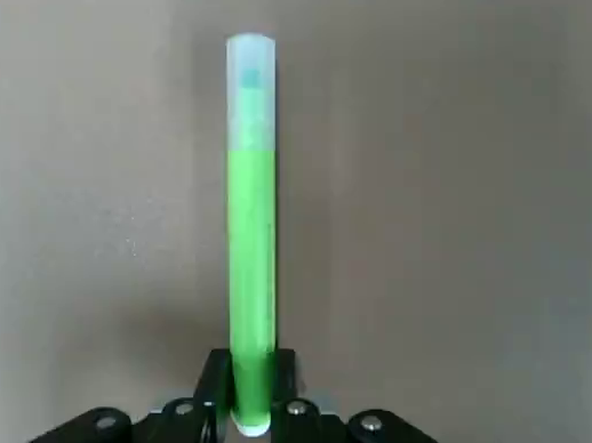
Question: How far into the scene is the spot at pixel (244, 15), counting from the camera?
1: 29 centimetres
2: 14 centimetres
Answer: 2: 14 centimetres

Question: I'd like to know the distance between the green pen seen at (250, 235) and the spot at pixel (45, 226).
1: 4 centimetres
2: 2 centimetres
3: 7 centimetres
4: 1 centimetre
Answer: 3: 7 centimetres

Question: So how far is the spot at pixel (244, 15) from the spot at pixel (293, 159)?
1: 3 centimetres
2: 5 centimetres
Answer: 2: 5 centimetres

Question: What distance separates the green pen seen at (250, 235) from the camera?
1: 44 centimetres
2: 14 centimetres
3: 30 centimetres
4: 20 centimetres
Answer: 2: 14 centimetres

